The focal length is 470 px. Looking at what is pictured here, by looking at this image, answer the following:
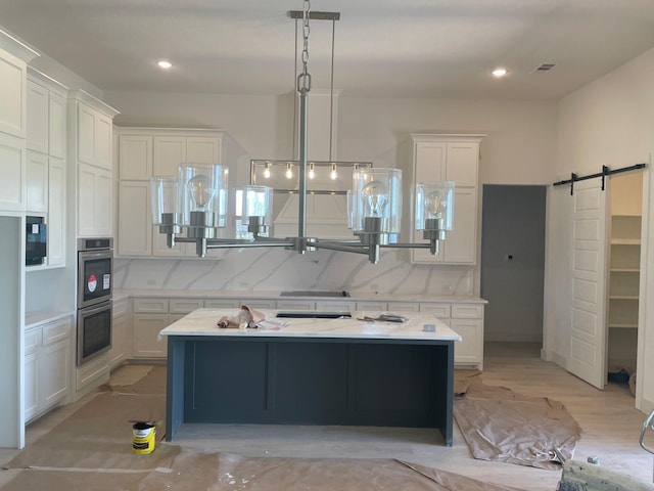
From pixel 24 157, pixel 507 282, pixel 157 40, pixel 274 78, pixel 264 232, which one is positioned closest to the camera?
pixel 264 232

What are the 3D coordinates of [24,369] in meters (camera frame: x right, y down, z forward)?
(-2.15, 0.88, 3.35)

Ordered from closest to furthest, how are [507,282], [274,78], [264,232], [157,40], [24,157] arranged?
[264,232]
[24,157]
[157,40]
[274,78]
[507,282]

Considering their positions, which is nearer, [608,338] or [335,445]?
[335,445]

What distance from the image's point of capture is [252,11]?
3.59 m

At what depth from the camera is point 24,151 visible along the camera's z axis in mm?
3307

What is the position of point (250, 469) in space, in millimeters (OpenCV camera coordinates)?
(-499, 1462, 3098)

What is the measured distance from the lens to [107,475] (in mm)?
2984

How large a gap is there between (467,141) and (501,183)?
0.81m

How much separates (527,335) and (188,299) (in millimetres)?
5023

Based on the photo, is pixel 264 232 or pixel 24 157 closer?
pixel 264 232

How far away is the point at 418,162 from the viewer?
5.55 m

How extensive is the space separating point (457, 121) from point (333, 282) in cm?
255

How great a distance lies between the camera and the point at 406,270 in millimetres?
5969

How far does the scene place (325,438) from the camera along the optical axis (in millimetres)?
3588

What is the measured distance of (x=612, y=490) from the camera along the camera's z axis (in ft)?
4.72

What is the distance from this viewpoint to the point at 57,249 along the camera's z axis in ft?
13.0

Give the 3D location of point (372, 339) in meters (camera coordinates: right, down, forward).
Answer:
(0.33, 0.67, 3.40)

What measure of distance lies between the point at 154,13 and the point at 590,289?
4.92 metres

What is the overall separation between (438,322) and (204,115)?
3894mm

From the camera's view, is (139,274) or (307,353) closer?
(307,353)

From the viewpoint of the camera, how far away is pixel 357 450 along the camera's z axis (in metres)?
3.40

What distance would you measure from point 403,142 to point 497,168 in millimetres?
1227
